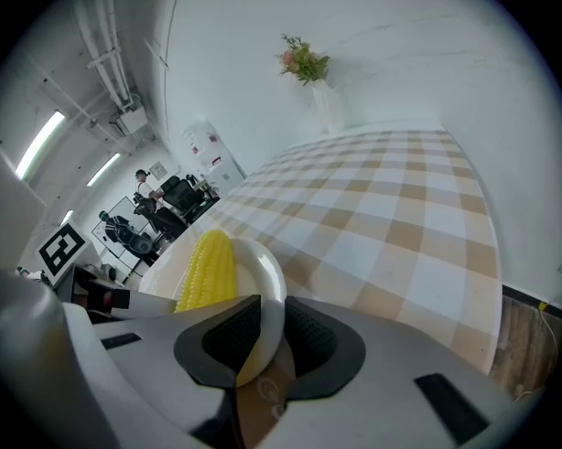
In three-dimensional space, how far apart are the spot at (366,183) and the spot at (383,132)? I need it in cm. A rough figure will do. Around 26 cm, point to point.
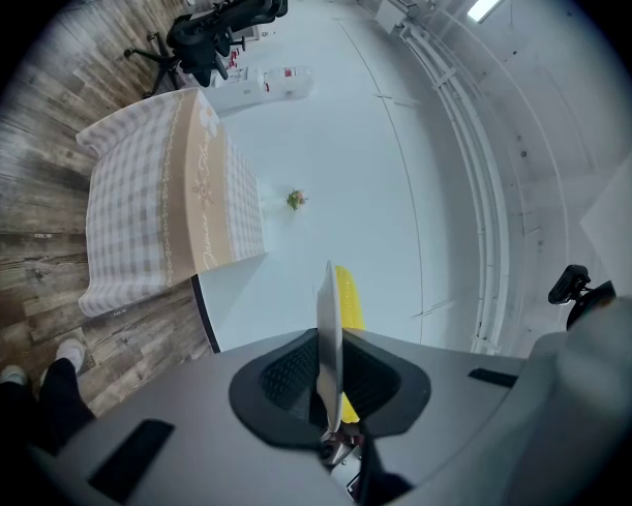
In three-dimensional space, how far apart are the spot at (324,134) and the spot at (348,256)? I need it in cm. A rough figure will do. Around 107 cm, point to point.
